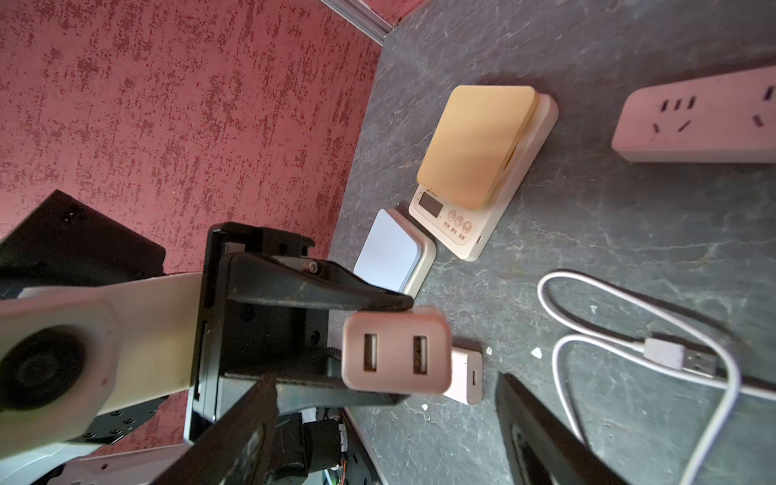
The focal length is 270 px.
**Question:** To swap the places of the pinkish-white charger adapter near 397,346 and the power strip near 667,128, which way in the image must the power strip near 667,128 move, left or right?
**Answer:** left

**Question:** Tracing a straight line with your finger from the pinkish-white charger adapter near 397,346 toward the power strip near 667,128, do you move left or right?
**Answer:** right

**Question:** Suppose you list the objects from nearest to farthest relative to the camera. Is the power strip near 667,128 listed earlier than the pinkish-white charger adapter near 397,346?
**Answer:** no

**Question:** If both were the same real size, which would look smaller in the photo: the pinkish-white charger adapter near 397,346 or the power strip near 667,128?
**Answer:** the power strip

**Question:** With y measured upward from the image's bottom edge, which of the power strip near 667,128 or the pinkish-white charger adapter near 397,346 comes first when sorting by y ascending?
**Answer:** the pinkish-white charger adapter

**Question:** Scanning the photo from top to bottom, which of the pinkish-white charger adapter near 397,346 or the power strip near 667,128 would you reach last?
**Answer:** the pinkish-white charger adapter

